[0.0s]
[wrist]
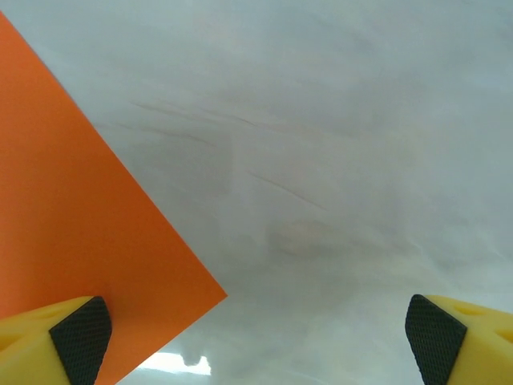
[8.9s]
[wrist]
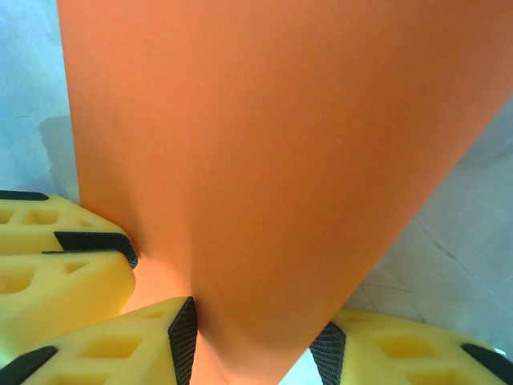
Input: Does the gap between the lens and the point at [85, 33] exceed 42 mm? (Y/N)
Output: Y
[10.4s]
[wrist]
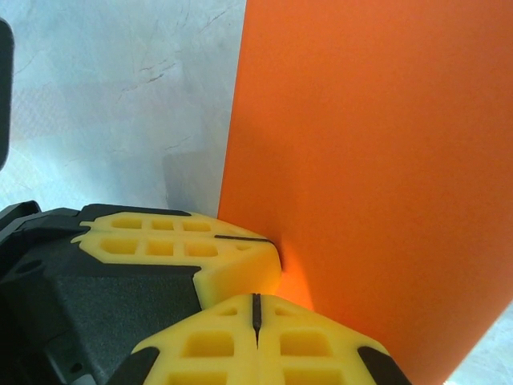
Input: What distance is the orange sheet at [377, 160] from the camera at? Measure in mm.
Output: 86
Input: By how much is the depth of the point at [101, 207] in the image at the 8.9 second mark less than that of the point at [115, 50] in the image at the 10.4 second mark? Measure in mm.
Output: 21
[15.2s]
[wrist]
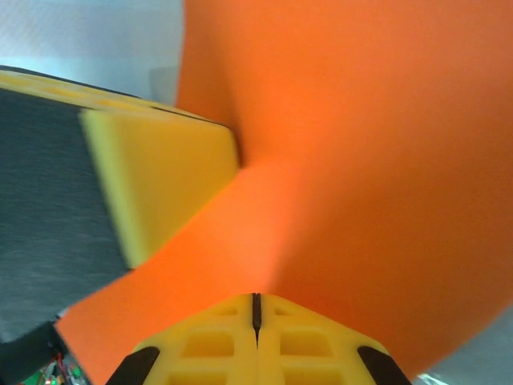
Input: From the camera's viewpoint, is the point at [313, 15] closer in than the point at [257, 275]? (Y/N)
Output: Y
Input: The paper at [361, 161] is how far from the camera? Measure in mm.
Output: 67
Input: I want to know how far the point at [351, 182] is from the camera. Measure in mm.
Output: 70
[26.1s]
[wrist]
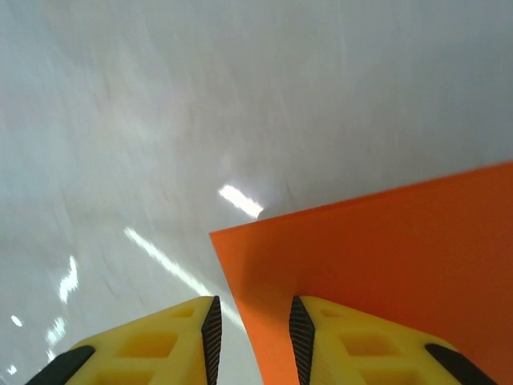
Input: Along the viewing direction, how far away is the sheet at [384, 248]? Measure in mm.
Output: 76
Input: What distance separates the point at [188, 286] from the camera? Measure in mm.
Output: 110
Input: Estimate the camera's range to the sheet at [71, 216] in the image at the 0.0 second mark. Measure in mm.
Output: 89
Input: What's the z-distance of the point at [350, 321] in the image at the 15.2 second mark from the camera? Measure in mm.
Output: 83
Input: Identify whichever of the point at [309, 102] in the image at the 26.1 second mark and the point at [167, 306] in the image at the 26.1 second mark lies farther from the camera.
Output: point at [167, 306] in the image at the 26.1 second mark
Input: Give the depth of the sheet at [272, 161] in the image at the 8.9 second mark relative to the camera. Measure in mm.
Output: 61
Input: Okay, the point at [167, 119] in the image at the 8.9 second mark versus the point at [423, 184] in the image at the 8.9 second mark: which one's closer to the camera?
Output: point at [423, 184] in the image at the 8.9 second mark
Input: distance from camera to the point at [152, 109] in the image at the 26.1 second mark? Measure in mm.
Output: 98
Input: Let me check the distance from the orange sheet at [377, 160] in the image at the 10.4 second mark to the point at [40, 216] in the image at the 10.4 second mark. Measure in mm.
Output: 113
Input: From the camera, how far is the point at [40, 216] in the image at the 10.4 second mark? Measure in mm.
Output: 111
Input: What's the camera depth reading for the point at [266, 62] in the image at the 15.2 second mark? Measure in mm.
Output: 75
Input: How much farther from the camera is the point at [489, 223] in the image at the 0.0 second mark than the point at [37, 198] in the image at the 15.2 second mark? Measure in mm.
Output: 59
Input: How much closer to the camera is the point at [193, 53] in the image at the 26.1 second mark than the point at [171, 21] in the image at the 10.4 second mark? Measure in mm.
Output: 22
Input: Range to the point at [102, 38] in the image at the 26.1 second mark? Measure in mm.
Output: 99
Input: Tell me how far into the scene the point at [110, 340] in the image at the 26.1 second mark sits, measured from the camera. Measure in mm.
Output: 66
